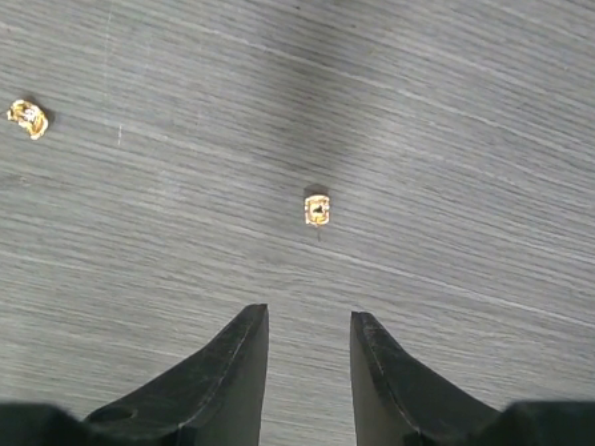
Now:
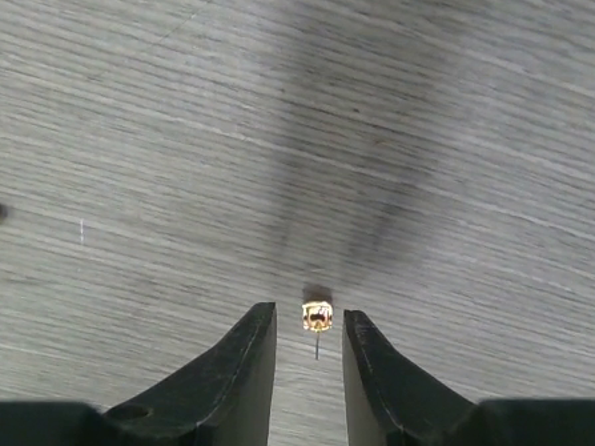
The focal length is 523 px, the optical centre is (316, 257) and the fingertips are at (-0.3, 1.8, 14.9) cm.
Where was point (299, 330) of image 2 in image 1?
[301, 226]
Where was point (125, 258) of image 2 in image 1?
[155, 162]
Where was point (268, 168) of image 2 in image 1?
[283, 75]
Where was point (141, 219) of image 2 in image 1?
[174, 123]
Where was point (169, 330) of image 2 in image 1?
[186, 235]
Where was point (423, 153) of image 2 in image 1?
[403, 63]
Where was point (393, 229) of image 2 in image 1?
[379, 130]
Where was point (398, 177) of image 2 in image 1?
[384, 84]
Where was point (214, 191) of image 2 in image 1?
[239, 96]
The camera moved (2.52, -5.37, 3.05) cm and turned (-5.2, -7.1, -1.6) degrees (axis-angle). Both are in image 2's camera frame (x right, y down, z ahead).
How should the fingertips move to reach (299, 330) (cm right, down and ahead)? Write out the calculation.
Same point in image 1: (301, 226)
Lens distortion: small
With the camera's turn undone = (301, 226) rotated by (5.2, 7.1, 1.6) degrees = (368, 178)
Disparity in y = 178 - 330 = -152 px
Pixels from centre = 178 - 257 = -79 px
Depth = (focal length * move down - pixels from centre * move ahead) / disparity = (523 * (-5.37) - (-79) * 3.05) / (-152) = (-2808.51 - (-240.95)) / (-152) = -2567.56 / (-152) = 16.9 cm
Right of the camera = (x - centre x) * depth / focal length = (299 - 316) * 16.9 / 523 = -0.5 cm
Down from the camera = (y - centre y) * depth / focal length = (330 - 257) * 16.9 / 523 = 2.4 cm
From the fingertips = (right, down, depth) - fingertips = (-0.5, 2.4, 16.9) - (-0.3, 1.8, 14.9) = (-0.2, 0.6, 2.0) cm
Would closing now pinch that exact spot? no
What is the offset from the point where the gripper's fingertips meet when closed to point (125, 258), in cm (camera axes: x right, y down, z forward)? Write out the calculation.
Same point in image 1: (155, 162)
Lens distortion: small
With the camera's turn undone = (155, 162) rotated by (5.2, 7.1, 1.6) degrees = (224, 112)
Disparity in y = 112 - 258 = -146 px
Pixels from centre = 112 - 257 = -145 px
Depth = (focal length * move down - pixels from centre * move ahead) / disparity = (523 * (-5.37) - (-145) * 3.05) / (-146) = (-2808.51 - (-442.25)) / (-146) = -2366.26 / (-146) = 16.2 cm
Right of the camera = (x - centre x) * depth / focal length = (125 - 316) * 16.2 / 523 = -5.9 cm
Down from the camera = (y - centre y) * depth / focal length = (258 - 257) * 16.2 / 523 = 0.0 cm
From the fingertips = (right, down, depth) - fingertips = (-5.9, 0.0, 16.2) - (-0.3, 1.8, 14.9) = (-5.6, -1.8, 1.3) cm
Would closing now pinch that exact spot? no
